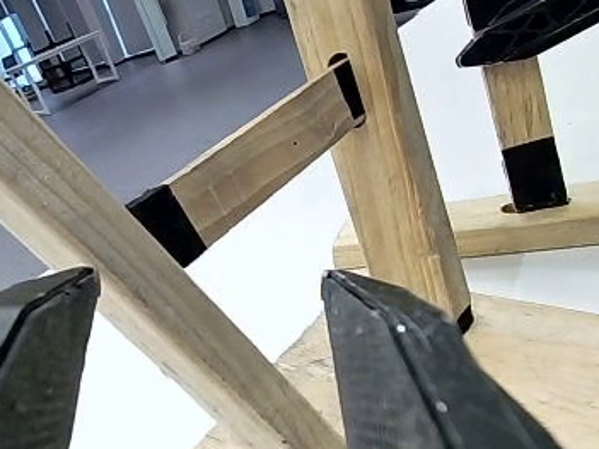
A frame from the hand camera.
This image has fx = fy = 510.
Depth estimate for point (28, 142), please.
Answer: 11.2 centimeters
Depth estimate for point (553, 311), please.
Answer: 22.9 centimeters
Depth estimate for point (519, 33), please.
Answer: 26.8 centimeters
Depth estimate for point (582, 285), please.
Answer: 27.5 centimeters
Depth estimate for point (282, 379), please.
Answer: 16.2 centimeters
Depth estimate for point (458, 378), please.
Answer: 6.4 centimeters
